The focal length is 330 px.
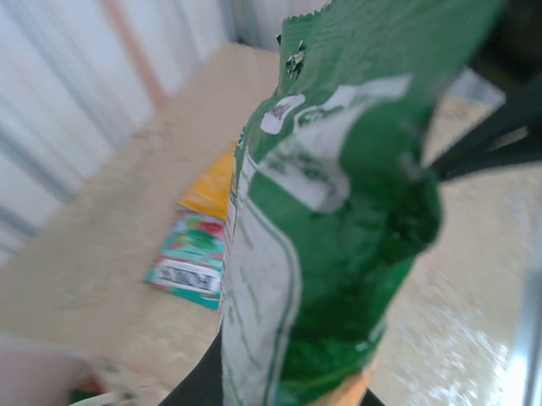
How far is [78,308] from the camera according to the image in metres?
0.481

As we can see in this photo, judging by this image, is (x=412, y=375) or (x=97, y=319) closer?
(x=412, y=375)

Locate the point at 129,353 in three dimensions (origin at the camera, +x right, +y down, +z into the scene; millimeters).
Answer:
(-184, 205, 437)

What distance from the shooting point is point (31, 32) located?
17.95 inches

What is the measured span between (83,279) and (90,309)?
0.171ft

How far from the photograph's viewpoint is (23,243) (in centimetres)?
55.3

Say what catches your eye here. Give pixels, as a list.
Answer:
- green snack packet (339, 228)

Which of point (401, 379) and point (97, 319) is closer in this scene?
point (401, 379)

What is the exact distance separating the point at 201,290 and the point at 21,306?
0.289 meters

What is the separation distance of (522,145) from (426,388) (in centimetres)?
33.1

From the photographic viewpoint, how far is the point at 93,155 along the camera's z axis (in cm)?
61.1

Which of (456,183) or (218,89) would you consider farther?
(218,89)

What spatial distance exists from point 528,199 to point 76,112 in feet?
2.392

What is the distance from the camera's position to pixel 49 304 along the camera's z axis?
1.605 ft

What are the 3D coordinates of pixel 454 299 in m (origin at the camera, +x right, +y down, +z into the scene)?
(0.242, 0.129, 0.424)

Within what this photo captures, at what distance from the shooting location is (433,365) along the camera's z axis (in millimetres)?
388

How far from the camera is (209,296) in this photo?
447 mm

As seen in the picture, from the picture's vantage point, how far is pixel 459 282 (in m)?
0.435
